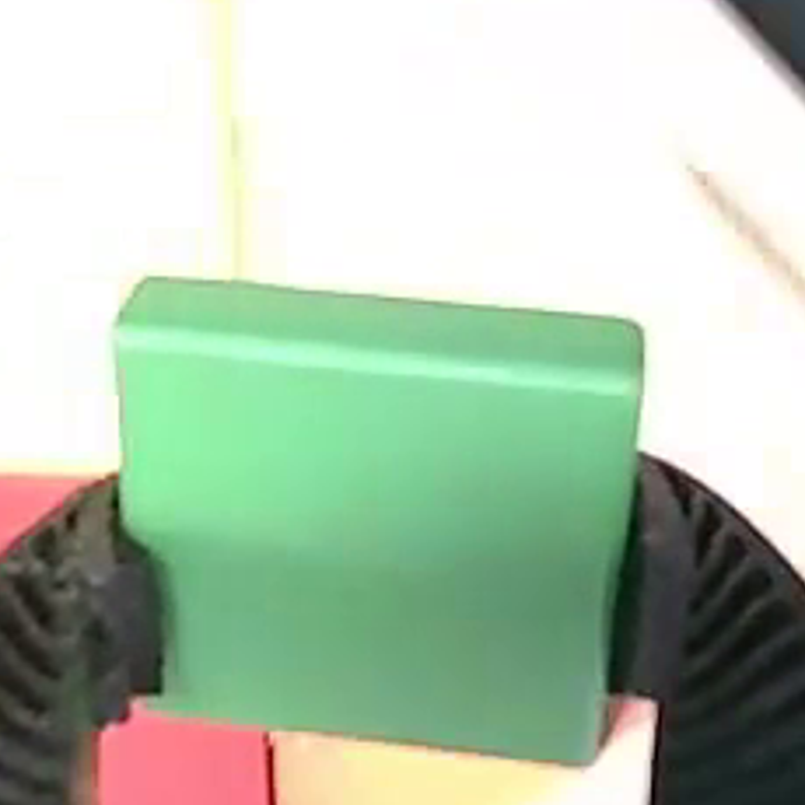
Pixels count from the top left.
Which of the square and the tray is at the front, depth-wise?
the square
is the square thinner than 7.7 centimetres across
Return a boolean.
true
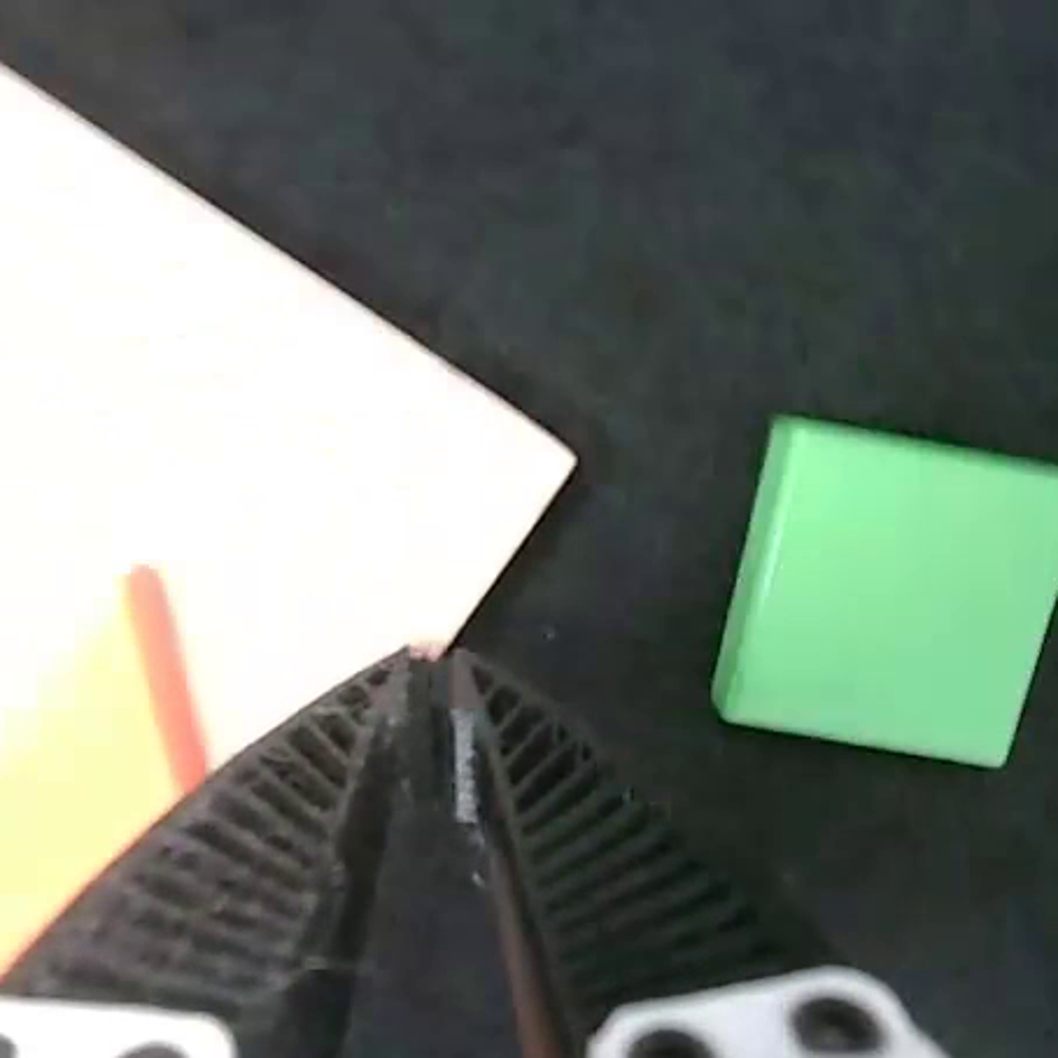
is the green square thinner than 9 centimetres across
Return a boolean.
true
